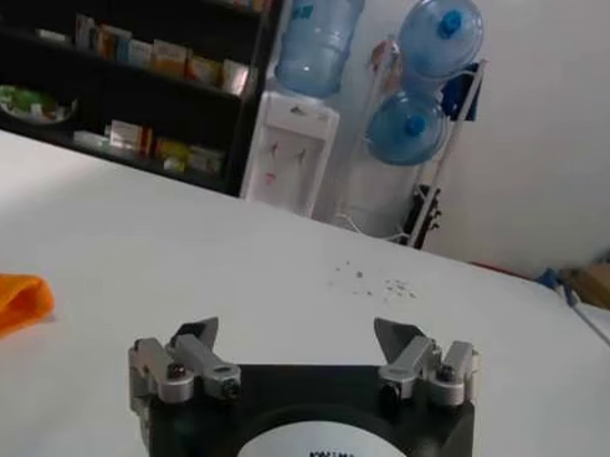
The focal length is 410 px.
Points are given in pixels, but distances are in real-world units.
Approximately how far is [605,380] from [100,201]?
63.8 cm

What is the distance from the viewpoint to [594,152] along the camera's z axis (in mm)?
1905

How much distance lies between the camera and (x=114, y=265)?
40.0 centimetres

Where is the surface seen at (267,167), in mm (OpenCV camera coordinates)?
(-149, -242, 1605)

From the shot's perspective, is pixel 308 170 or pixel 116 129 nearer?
pixel 308 170

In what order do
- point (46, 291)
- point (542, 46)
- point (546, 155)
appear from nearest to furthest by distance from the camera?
point (46, 291), point (542, 46), point (546, 155)

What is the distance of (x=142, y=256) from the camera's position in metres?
0.428

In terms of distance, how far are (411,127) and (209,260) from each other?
1.141 metres

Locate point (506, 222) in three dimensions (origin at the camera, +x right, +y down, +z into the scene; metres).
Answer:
(0.977, -0.027, 2.044)

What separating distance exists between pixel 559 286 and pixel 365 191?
95.2 centimetres

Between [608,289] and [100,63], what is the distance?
2.462 metres

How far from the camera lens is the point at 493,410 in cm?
36.9

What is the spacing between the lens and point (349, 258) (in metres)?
0.577

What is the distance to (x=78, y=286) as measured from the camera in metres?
0.354

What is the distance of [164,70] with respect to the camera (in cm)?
171.6

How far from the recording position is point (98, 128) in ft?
6.233

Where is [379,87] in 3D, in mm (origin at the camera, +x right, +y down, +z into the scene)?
(273, -521, 1526)

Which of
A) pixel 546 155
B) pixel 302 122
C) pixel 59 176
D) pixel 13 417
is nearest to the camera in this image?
pixel 13 417

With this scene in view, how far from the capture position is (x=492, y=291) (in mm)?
612

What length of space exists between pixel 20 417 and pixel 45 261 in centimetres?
18.1

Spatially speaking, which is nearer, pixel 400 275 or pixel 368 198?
pixel 400 275

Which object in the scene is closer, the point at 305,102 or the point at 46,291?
the point at 46,291

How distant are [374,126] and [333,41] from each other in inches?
13.35
